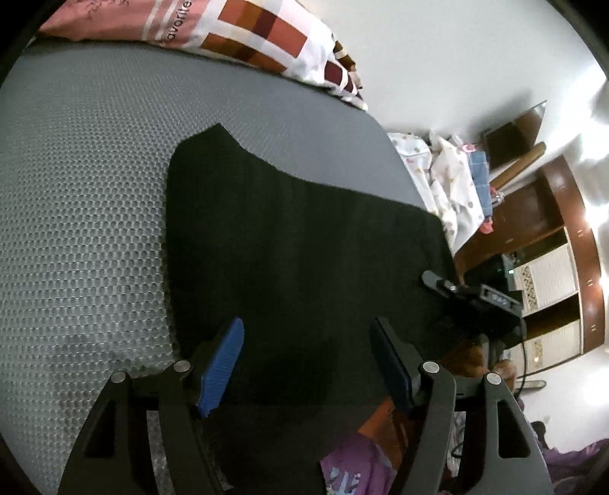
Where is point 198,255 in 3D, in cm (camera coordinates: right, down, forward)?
(-6.3, -0.2, 13.2)

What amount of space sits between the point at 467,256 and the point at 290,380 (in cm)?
395.5

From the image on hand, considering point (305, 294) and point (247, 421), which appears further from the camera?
point (305, 294)

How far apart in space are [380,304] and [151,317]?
17.5 cm

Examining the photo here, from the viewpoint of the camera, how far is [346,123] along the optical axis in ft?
1.330

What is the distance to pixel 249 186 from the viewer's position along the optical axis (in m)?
0.172

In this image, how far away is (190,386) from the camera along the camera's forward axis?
0.066 metres

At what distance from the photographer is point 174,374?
0.224 feet

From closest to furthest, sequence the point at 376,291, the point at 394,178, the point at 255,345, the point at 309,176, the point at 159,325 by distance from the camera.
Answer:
the point at 159,325, the point at 255,345, the point at 376,291, the point at 309,176, the point at 394,178

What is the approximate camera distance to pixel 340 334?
167 mm

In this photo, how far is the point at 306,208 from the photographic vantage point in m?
0.202

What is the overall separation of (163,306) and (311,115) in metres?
0.336

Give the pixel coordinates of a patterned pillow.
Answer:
[267, 42]

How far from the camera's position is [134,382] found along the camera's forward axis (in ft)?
0.207

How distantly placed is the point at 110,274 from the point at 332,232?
17.3cm

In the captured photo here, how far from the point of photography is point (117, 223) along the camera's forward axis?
109 mm

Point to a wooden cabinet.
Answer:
(552, 229)

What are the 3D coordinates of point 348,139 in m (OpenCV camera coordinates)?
(0.078, -0.208, 0.370)

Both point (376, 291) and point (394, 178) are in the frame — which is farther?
point (394, 178)
